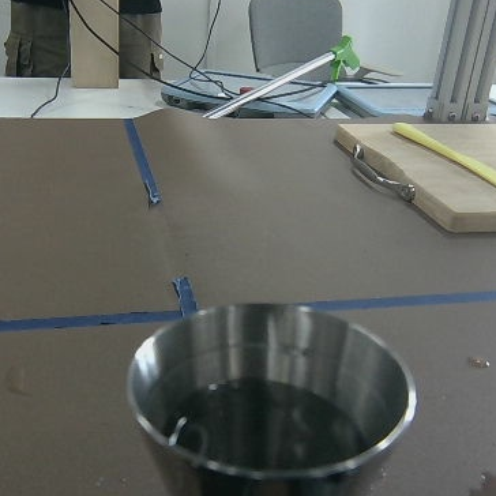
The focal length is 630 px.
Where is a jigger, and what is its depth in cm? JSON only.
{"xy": [271, 409], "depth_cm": 21.2}
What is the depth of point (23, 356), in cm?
31.3
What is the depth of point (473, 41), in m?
0.72
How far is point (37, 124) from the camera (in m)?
0.67
